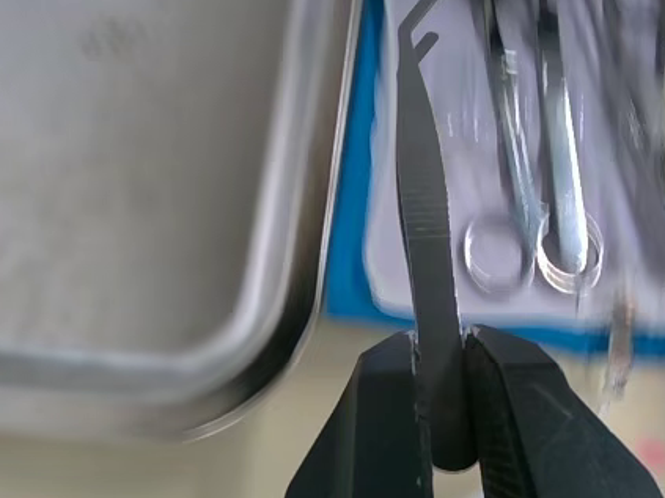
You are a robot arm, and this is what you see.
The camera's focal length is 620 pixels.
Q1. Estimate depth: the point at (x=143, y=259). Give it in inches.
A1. Around 8.2 inches.

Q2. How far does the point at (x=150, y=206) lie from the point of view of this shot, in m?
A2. Around 0.216 meters.

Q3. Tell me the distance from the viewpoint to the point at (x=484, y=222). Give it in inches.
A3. Around 7.5 inches.

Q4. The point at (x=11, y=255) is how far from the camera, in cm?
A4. Around 21.9 centimeters.

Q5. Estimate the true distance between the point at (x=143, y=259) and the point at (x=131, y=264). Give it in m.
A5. Around 0.004 meters.

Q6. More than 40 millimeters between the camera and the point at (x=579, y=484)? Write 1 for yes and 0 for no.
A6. 1

